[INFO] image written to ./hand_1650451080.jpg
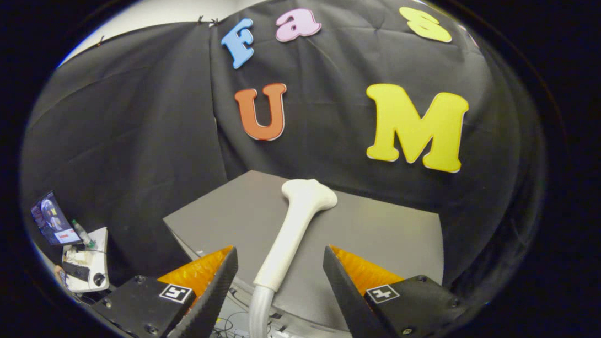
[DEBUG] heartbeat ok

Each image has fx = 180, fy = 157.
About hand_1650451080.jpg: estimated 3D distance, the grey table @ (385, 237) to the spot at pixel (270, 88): 762 mm
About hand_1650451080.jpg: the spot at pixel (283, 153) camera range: 839 mm
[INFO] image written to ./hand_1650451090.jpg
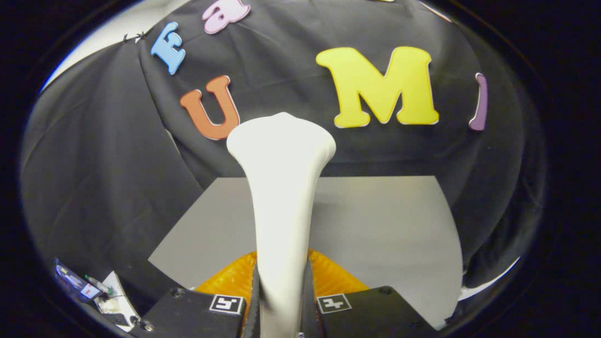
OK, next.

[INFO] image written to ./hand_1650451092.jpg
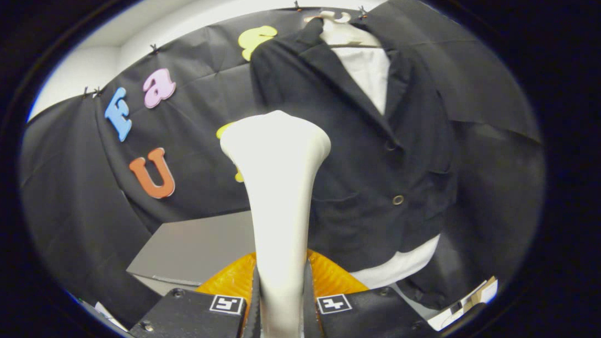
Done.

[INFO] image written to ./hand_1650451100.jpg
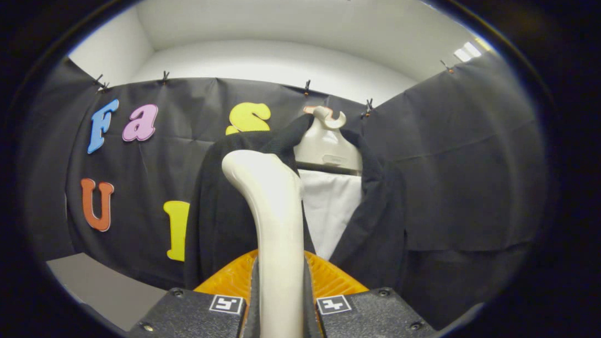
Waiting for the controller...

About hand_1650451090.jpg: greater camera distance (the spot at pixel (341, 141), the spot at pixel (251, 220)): The spot at pixel (341, 141)
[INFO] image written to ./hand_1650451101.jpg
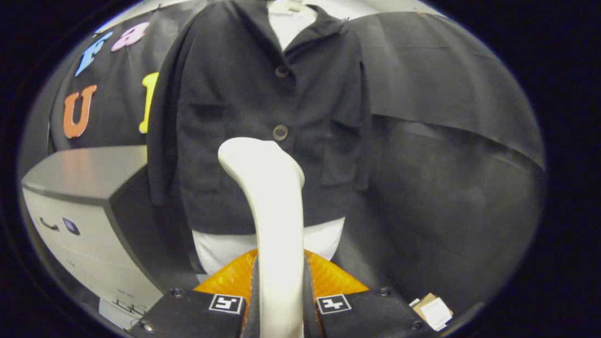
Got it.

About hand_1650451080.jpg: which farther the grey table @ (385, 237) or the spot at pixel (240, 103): The spot at pixel (240, 103)
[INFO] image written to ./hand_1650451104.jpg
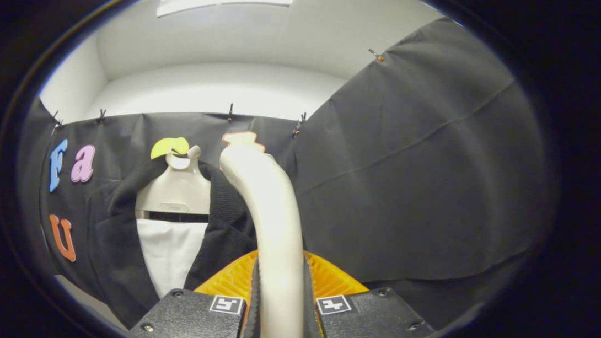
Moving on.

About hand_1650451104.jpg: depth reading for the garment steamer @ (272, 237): 105 mm
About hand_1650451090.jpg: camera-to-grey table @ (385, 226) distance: 230 mm
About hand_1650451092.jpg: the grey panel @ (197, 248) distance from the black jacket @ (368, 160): 484 mm
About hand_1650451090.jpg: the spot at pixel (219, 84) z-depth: 566 mm
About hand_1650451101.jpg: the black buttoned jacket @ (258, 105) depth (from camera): 247 mm
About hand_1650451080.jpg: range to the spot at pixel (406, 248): 229 mm
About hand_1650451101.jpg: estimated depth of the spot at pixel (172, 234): 323 mm
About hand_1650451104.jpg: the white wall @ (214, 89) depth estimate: 940 mm
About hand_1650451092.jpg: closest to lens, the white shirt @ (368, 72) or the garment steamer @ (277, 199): The garment steamer
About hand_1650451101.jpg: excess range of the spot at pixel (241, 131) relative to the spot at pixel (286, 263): 147 mm
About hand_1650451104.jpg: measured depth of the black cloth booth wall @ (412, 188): 350 mm
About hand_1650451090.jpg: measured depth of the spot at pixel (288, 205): 120 mm
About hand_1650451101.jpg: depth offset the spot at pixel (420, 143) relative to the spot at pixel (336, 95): 158 mm
